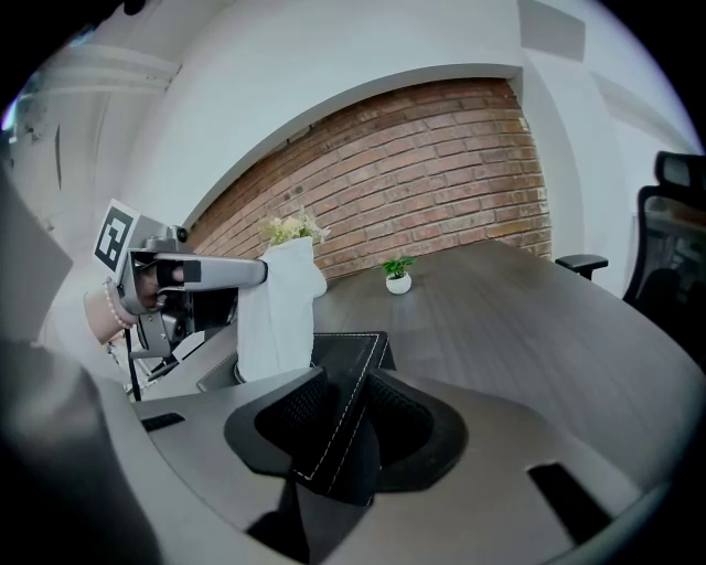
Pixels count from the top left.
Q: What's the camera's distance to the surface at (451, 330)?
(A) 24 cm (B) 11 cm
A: A
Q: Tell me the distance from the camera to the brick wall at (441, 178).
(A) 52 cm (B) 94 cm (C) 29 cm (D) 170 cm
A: A
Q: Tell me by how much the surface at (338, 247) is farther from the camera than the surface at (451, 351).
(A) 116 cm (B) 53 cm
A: B
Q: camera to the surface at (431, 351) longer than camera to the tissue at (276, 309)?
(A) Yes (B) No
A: A
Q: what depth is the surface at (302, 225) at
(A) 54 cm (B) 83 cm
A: A
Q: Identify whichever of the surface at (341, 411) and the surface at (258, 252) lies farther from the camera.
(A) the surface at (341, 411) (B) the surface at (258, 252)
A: B
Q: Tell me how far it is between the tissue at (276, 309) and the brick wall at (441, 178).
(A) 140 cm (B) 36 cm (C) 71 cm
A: C
